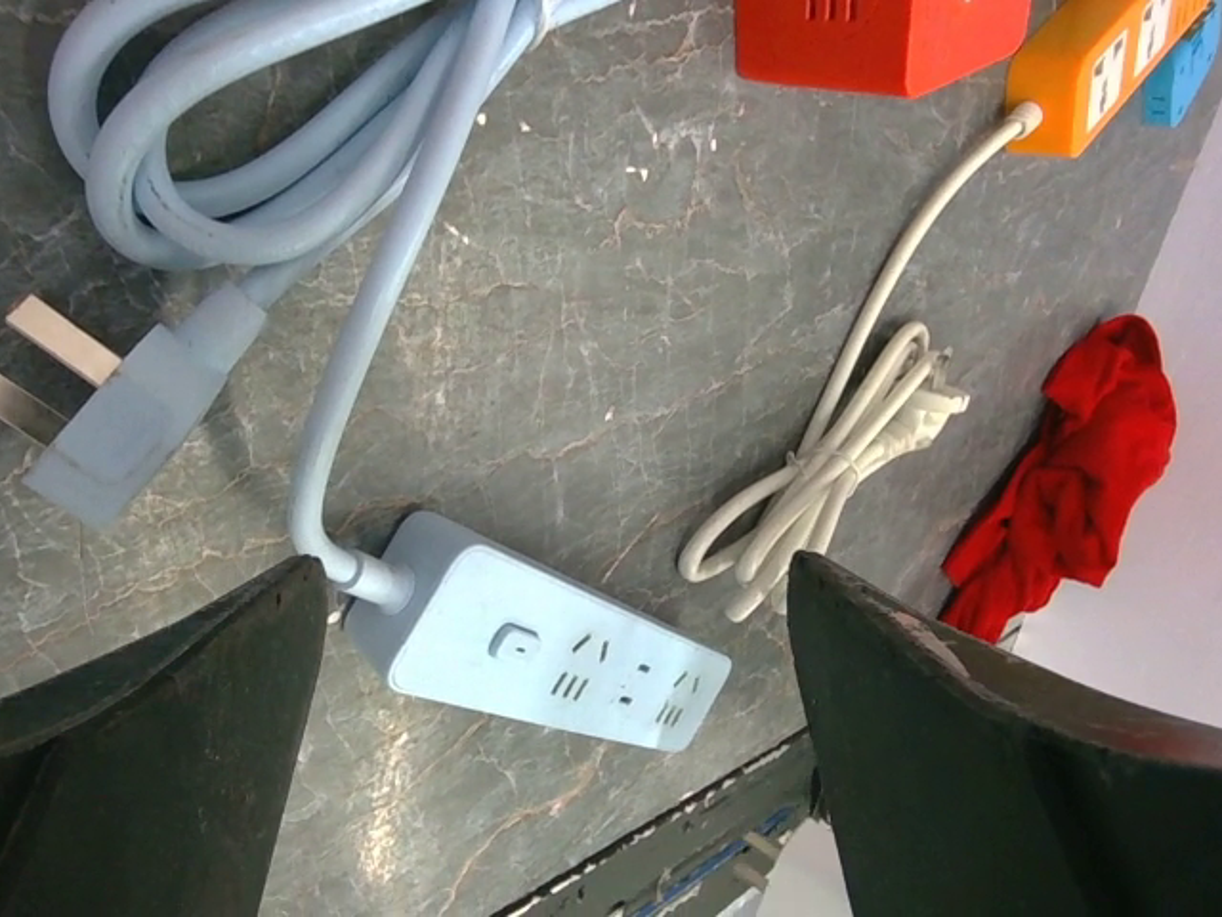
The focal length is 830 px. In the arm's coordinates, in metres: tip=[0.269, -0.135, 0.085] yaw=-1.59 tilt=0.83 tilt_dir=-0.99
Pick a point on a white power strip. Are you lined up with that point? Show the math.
White power strip: at (506, 644)
Going straight down, the gripper lands at: (339, 434)
Gap right in the picture: about 0.028 m
Gap up in the picture: about -0.062 m
Picture right, in the arm's axes = (cos(yaw), sin(yaw)) = (cos(-1.59), sin(-1.59)) = (-0.019, -1.000)
Picture up, in the arm's axes = (-sin(yaw), cos(yaw)) = (1.000, -0.019)
Move = gap right * picture right + gap up * picture up = 0.028 * (-0.019, -1.000) + (-0.062) * (1.000, -0.019) = (-0.063, -0.027) m
New position = tip + move = (0.269, -0.135) + (-0.063, -0.027) = (0.206, -0.162) m
Length of the move = sqrt((-0.063)^2 + (-0.027)^2) = 0.069 m
Lined up (within 0.02 m)? 0.069 >= 0.02, so no
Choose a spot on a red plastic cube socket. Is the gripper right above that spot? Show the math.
Red plastic cube socket: at (862, 46)
Going straight down, the gripper lands at: (339, 434)
Gap right in the picture: about 0.137 m
Gap up in the picture: about 0.086 m
Picture right, in the arm's axes = (cos(yaw), sin(yaw)) = (cos(-1.59), sin(-1.59)) = (-0.019, -1.000)
Picture up, in the arm's axes = (-sin(yaw), cos(yaw)) = (1.000, -0.019)
Move = gap right * picture right + gap up * picture up = 0.137 * (-0.019, -1.000) + 0.086 * (1.000, -0.019) = (0.083, -0.139) m
New position = tip + move = (0.269, -0.135) + (0.083, -0.139) = (0.352, -0.274) m
Length of the move = sqrt(0.083^2 + (-0.139)^2) = 0.162 m
Lined up (within 0.02 m)? 0.162 >= 0.02, so no
